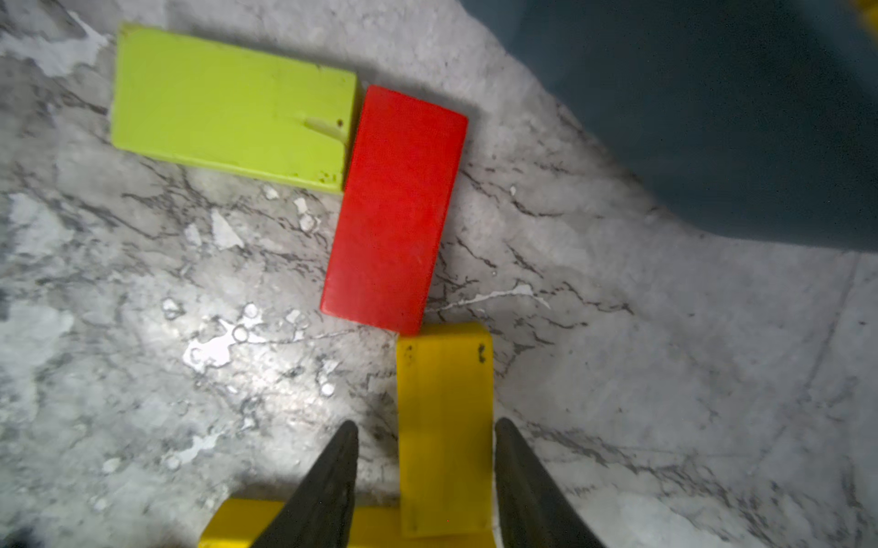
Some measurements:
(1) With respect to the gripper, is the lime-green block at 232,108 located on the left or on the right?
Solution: left
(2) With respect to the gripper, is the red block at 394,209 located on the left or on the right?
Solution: left
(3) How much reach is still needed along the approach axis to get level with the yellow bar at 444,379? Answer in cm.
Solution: approximately 0.5 cm
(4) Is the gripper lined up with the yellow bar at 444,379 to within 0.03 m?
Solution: yep
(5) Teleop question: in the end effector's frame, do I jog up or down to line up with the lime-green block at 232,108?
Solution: up
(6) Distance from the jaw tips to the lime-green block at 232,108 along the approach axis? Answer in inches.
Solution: approximately 1.1 in
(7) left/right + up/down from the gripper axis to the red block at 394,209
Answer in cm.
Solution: 1.0 cm to the left, then 6.2 cm up
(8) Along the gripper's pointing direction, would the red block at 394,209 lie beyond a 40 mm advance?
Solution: nope
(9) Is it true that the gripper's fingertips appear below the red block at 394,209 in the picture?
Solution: yep
